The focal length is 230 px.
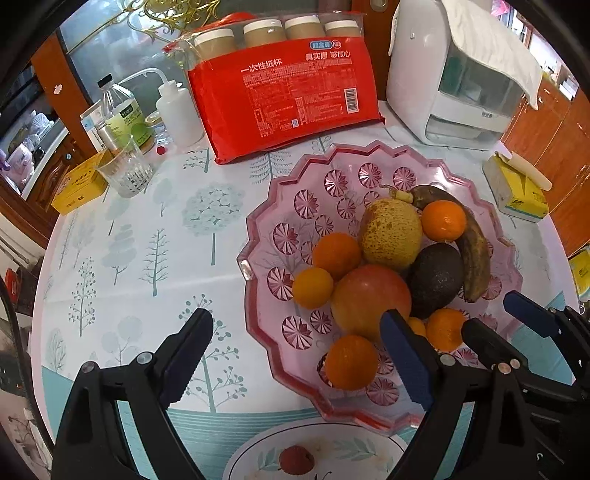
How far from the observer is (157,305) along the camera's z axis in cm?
22.7

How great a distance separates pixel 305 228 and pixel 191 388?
20.5 cm

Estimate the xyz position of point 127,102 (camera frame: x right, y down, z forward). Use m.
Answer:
(-0.310, -0.276, 0.267)

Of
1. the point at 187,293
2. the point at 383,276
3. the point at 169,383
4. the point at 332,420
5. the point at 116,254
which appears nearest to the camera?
the point at 169,383

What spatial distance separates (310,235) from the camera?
22.3 cm

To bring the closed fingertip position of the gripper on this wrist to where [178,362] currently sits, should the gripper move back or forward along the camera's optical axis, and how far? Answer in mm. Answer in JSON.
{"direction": "back", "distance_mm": 58}

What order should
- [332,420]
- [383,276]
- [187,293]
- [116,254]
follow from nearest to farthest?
[332,420], [383,276], [187,293], [116,254]

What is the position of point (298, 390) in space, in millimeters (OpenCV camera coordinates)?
(3, 91, 128)

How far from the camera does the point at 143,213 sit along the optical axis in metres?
0.29

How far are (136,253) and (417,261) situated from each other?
34.1cm

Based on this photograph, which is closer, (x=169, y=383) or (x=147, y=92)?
(x=169, y=383)

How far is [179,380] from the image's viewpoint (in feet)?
0.23

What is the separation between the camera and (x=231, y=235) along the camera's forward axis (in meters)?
0.26

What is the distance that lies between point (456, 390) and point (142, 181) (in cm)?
43.9

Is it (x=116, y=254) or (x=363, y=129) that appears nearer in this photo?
(x=116, y=254)

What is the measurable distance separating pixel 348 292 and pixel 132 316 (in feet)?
0.83

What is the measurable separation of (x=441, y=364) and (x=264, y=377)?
17.2cm

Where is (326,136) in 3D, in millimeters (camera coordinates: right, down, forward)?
(54, -188, 337)

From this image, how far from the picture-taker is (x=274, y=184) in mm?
202

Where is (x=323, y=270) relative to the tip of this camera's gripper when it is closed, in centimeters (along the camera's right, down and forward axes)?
(2.5, -1.9, 5.1)

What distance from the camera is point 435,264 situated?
0.17 m

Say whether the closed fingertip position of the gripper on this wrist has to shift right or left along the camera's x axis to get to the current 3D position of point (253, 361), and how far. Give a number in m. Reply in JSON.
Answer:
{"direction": "left", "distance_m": 0.038}

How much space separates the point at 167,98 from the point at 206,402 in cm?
42.8

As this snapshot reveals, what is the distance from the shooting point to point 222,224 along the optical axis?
27.1 cm

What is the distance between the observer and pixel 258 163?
1.037ft

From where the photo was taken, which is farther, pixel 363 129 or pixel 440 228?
pixel 363 129

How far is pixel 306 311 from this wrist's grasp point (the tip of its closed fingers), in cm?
6.2
